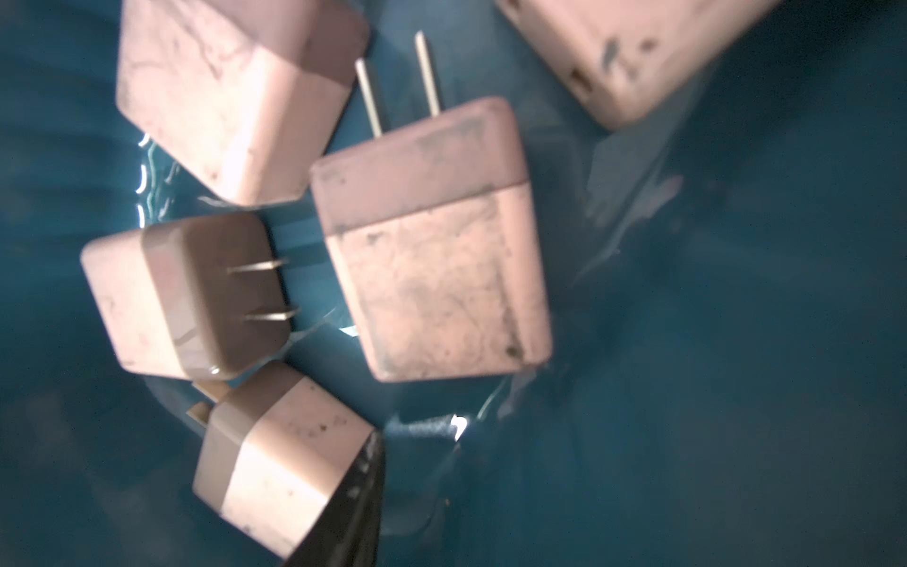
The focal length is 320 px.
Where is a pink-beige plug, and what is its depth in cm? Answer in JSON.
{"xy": [423, 197], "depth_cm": 6.3}
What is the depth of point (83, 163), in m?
0.104
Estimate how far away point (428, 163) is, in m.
0.062
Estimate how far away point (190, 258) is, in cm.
9.1
